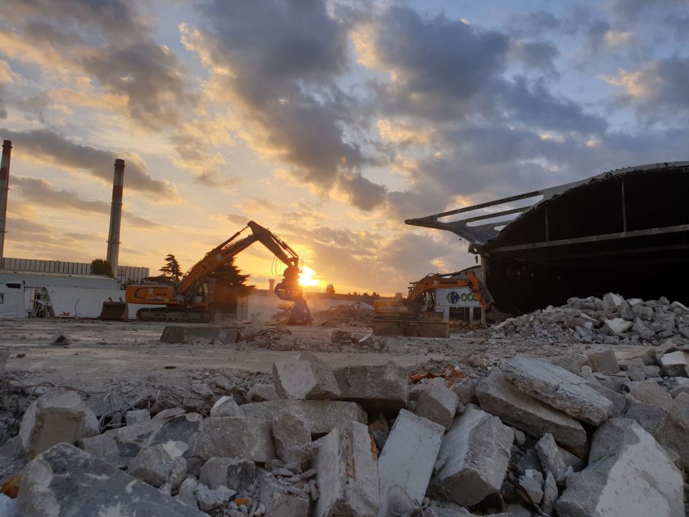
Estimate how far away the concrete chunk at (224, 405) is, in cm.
369.3
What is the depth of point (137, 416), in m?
3.871
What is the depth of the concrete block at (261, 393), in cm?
411.3
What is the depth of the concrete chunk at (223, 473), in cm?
288.7
